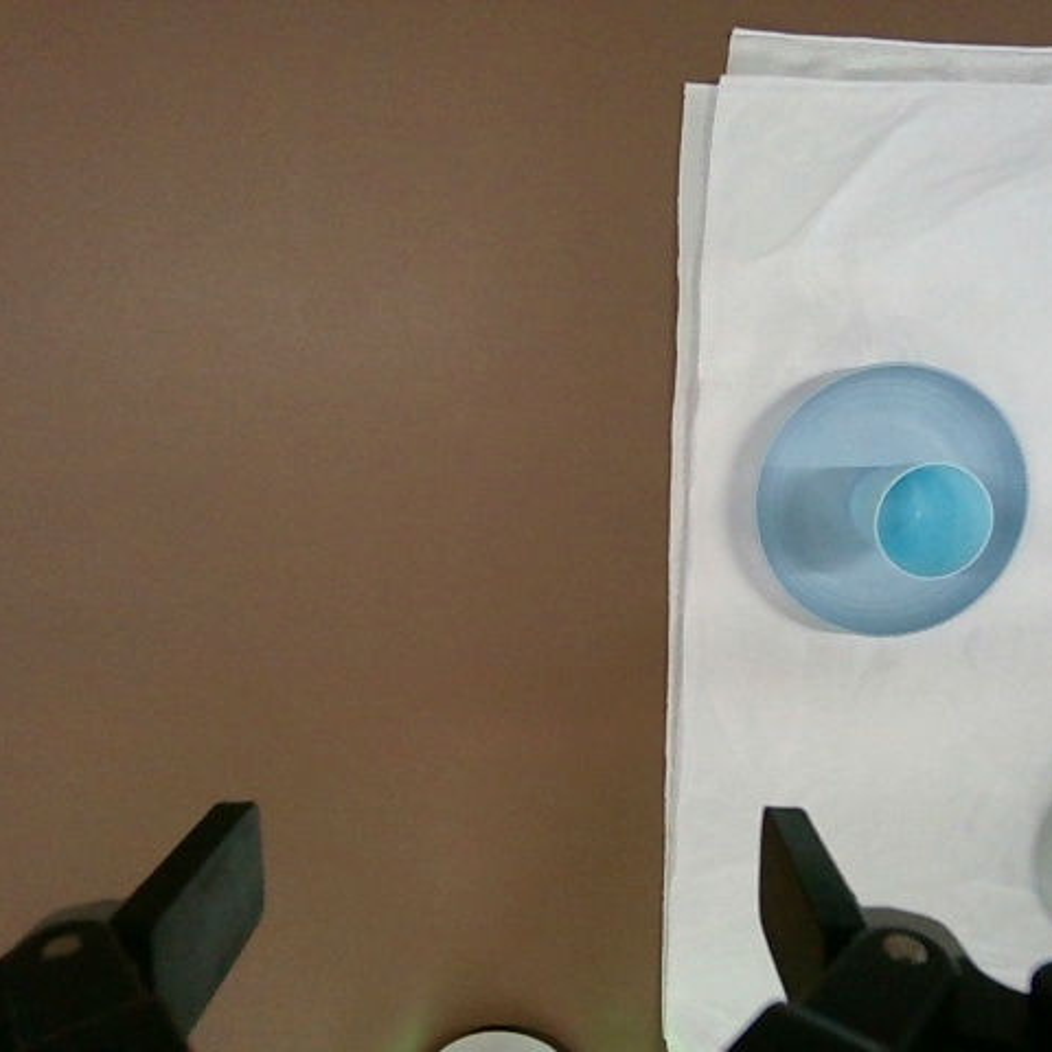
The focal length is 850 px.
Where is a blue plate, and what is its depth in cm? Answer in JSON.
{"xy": [886, 415], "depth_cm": 61.7}
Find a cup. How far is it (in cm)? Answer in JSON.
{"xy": [923, 513], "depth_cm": 60.2}
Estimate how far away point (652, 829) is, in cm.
67.8
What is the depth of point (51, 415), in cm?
63.4
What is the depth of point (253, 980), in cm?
70.6
